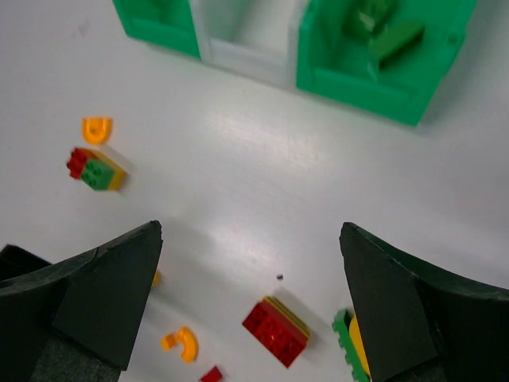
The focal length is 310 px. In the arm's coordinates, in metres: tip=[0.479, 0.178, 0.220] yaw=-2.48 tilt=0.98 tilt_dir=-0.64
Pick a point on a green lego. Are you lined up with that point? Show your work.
Green lego: pixel (98, 174)
Spot straight below the gripper: (325, 217)
Offset right in the picture: about -0.281 m
Offset up in the picture: about 0.050 m
Picture right, in the arm's axes = (cos(yaw), sin(yaw)) = (cos(-2.48), sin(-2.48)) = (-0.789, -0.614)
Picture up, in the arm's axes = (-sin(yaw), cos(yaw)) = (0.614, -0.789)
Move = offset right * picture right + offset up * picture up = -0.281 * (-0.789, -0.614) + 0.050 * (0.614, -0.789) = (0.252, 0.133) m
Target = tip + move = (0.479, 0.178) + (0.252, 0.133) = (0.731, 0.311) m
Distance to move = sqrt(0.252^2 + 0.133^2) = 0.285 m
Lined up (within 0.02 m)? 0.285 >= 0.02, so no
